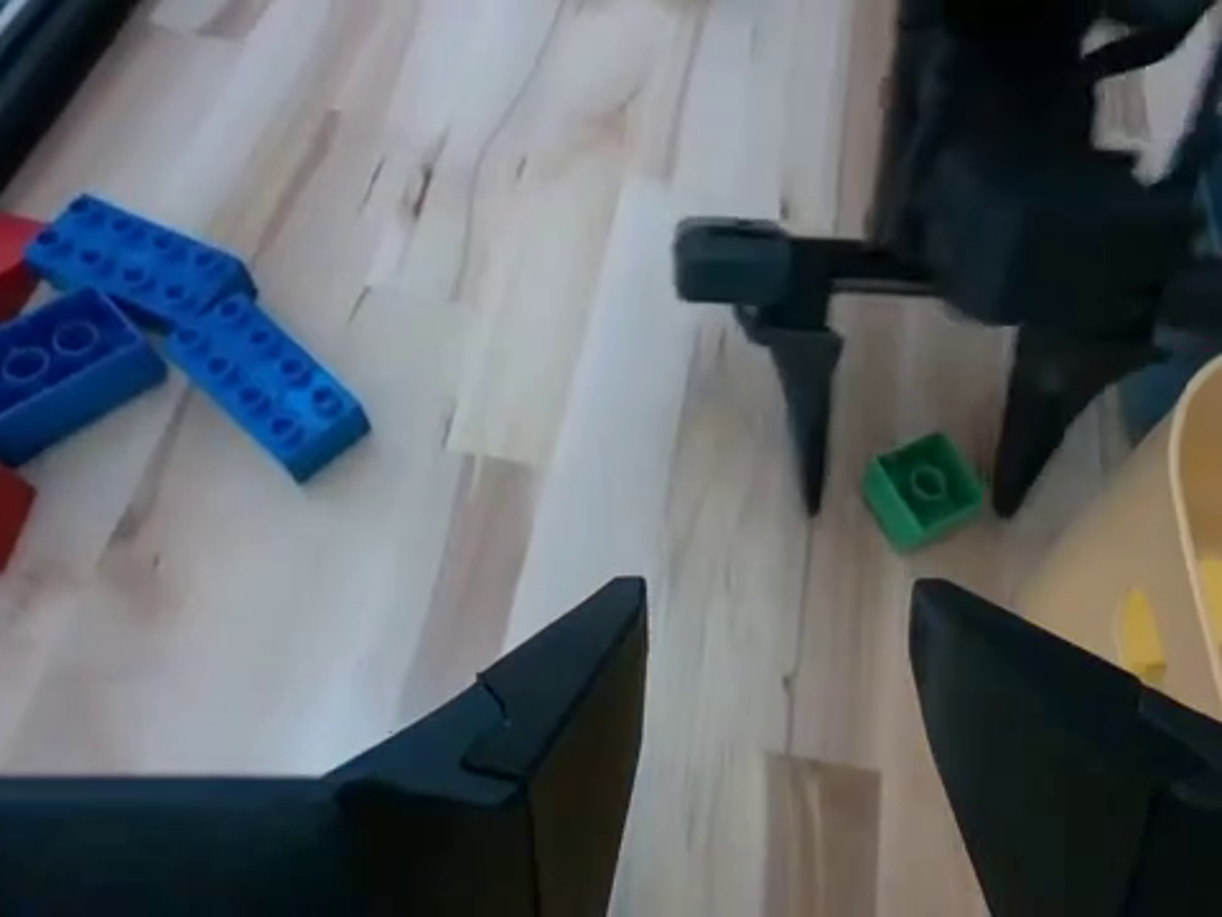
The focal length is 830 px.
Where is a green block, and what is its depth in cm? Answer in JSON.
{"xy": [920, 482], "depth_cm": 30.3}
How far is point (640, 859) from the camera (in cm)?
24.8
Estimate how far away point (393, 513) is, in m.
0.282
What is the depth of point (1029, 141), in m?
0.216
